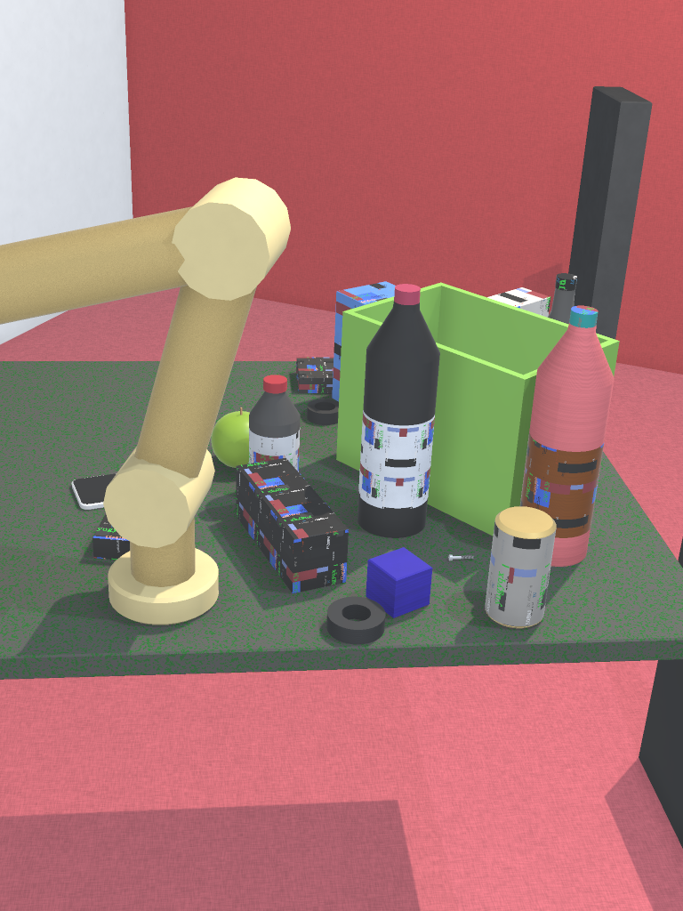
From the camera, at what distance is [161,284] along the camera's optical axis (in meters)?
1.089

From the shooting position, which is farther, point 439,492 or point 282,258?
point 282,258

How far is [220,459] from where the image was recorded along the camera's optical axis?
157.9cm

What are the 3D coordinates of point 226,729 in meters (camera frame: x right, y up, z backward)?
(-0.247, -0.588, -2.480)

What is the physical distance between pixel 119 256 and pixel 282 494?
0.414 meters

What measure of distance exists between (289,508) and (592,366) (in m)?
0.383

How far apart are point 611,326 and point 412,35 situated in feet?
4.776

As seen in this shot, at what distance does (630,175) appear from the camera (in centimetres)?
343.3

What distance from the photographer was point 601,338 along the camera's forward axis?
1.484 meters

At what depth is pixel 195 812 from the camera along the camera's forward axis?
2.258 meters

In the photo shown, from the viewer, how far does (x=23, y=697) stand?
8.366 ft

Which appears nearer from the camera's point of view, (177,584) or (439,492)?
(177,584)

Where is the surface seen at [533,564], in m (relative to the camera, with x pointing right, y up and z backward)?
(0.205, -0.117, -1.238)

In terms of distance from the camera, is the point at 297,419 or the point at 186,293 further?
the point at 297,419

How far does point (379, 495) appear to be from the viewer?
142.3 cm

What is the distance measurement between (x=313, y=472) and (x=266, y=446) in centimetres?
14.2

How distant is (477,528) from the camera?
1.474 meters
